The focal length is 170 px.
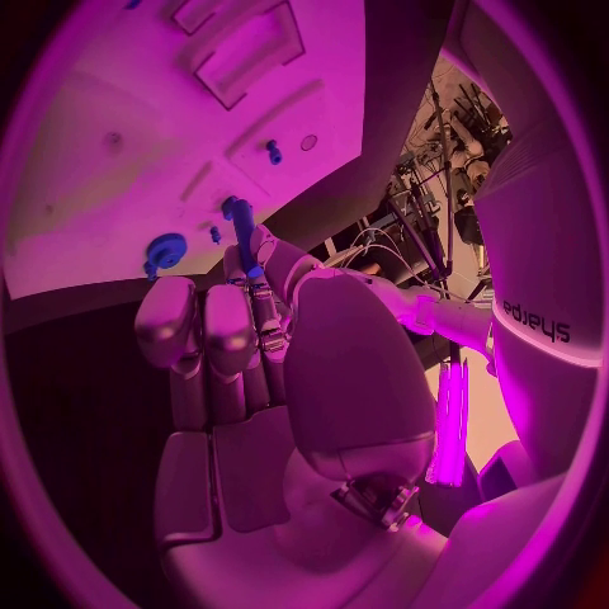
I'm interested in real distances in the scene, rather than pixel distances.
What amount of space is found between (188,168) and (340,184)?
29.5 centimetres

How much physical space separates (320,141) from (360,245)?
1.459 meters

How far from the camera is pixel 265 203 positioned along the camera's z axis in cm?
26.1

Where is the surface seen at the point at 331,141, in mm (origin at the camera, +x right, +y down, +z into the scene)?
(44, -179, 192)

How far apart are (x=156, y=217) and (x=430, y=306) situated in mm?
596

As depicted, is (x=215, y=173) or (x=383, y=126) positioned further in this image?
(x=383, y=126)

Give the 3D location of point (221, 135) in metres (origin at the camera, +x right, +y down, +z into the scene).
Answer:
(-0.073, -0.126, 0.120)

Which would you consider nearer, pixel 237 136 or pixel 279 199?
pixel 237 136

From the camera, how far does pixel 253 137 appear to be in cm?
13.7

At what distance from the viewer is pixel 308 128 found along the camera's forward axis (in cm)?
15.6

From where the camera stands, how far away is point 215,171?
6.02 inches

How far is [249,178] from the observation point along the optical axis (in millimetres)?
190

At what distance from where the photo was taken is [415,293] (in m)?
0.409

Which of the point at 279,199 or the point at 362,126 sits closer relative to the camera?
the point at 362,126

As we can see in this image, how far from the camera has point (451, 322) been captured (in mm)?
352

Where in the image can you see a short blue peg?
(242,235)

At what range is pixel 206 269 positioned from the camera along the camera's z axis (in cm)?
36.0

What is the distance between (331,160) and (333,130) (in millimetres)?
62
